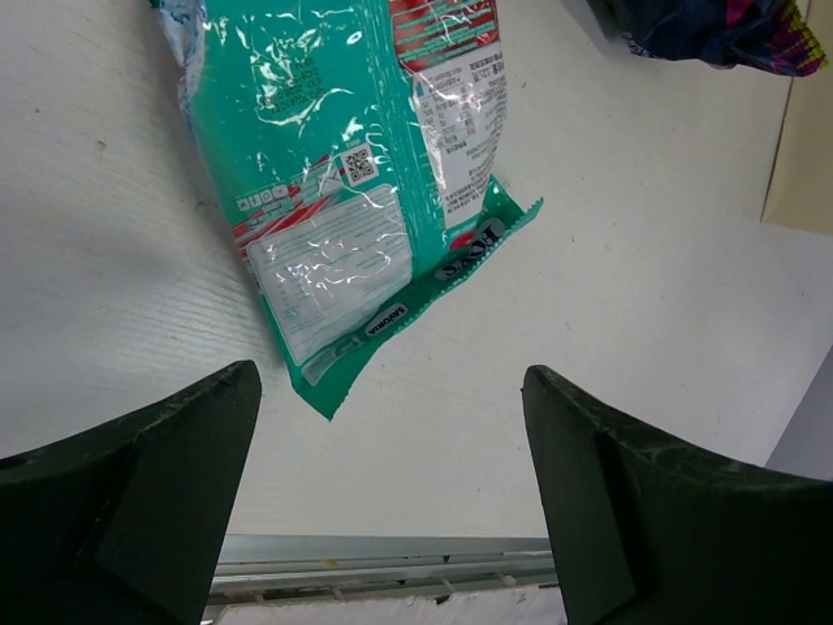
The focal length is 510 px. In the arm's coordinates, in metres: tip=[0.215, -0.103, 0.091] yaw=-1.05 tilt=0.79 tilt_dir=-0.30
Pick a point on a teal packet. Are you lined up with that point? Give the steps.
Teal packet: pixel (345, 120)
Spot straight below the gripper: (307, 318)
Gap right in the image: about 0.016 m
Gap up in the image: about 0.069 m
Image right, in the arm's axes = (cos(yaw), sin(yaw)) = (cos(-1.05), sin(-1.05)) = (0.498, -0.867)
Image up, in the arm's axes = (-sin(yaw), cos(yaw)) = (0.867, 0.498)
Move = gap right * image right + gap up * image up = 0.016 * (0.498, -0.867) + 0.069 * (0.867, 0.498) = (0.068, 0.020) m
New position = tip + move = (0.215, -0.103) + (0.068, 0.020) = (0.283, -0.083) m
Length of the move = sqrt(0.068^2 + 0.020^2) = 0.071 m
Lined up (within 0.02 m)? 0.071 >= 0.02, so no
